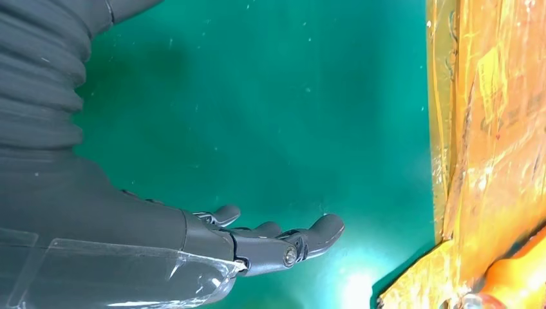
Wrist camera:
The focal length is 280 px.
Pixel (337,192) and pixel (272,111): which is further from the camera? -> pixel (337,192)
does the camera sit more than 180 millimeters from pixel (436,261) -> yes
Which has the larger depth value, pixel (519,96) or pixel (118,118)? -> pixel (519,96)
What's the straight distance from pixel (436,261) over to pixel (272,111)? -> 303 millimeters
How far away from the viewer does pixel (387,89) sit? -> 217 millimeters
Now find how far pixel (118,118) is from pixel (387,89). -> 189 millimeters
